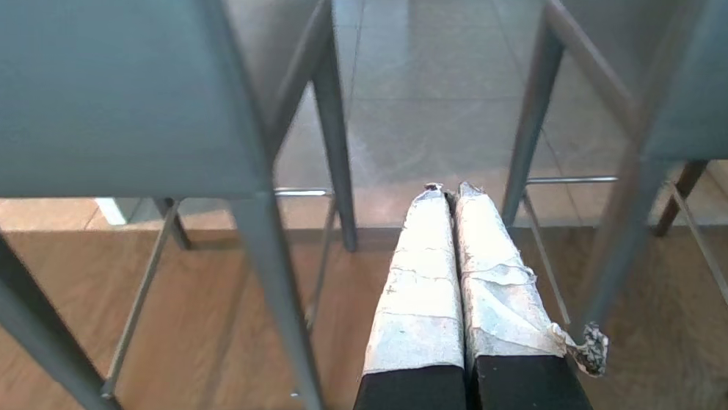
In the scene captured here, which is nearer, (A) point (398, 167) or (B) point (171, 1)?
(B) point (171, 1)

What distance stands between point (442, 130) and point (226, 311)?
2.670ft

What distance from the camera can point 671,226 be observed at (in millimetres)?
1081

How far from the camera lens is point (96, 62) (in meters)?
0.35

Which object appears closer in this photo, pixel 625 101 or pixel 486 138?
pixel 625 101

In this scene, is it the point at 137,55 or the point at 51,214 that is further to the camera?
the point at 51,214

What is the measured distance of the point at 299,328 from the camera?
0.58 m

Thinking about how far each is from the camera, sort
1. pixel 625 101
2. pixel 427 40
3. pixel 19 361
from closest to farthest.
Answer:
pixel 625 101, pixel 19 361, pixel 427 40

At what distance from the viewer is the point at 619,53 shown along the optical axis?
1.814 feet

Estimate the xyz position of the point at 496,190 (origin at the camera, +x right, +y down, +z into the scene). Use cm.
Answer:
(35.2, -3.7, 123.1)

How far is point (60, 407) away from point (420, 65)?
143.0 centimetres

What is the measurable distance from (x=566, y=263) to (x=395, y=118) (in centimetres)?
70.8

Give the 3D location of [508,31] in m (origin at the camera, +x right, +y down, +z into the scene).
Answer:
(0.588, -0.694, 1.900)

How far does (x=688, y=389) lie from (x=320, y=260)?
0.76 meters

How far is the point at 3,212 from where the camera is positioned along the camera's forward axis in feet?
4.09

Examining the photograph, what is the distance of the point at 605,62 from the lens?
0.54 metres

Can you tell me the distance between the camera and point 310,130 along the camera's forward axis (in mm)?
1463

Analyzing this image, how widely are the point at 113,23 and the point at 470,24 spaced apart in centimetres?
184.4

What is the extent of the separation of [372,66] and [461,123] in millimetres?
459

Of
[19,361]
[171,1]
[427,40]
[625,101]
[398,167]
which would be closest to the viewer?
[171,1]

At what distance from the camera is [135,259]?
3.628 ft

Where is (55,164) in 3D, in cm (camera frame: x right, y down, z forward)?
(-25.7, -3.3, 42.3)

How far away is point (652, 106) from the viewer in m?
0.43
